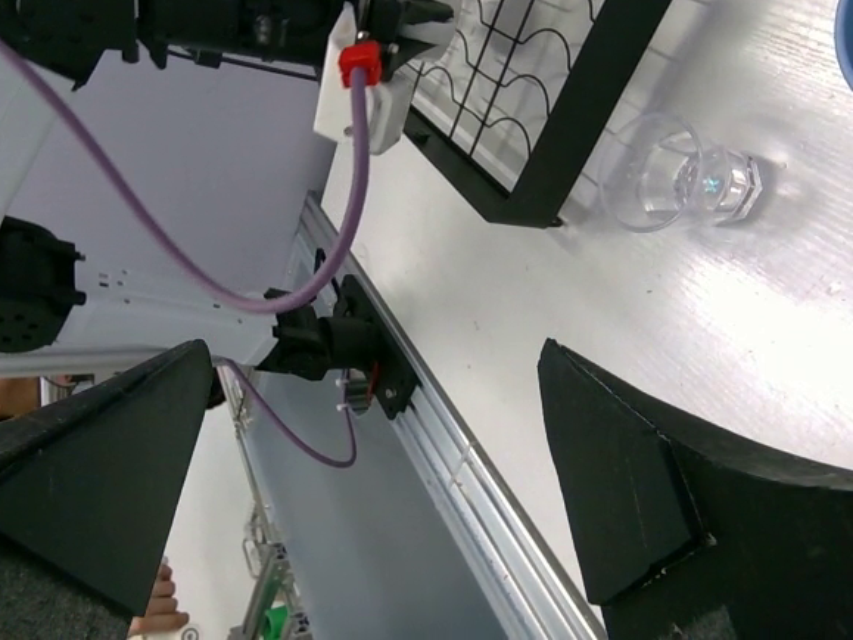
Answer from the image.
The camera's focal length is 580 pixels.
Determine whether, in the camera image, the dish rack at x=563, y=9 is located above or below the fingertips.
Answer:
Above.
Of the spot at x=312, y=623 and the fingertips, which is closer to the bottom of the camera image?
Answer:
The spot at x=312, y=623.
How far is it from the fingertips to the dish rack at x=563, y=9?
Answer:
Roughly 16.1 in.
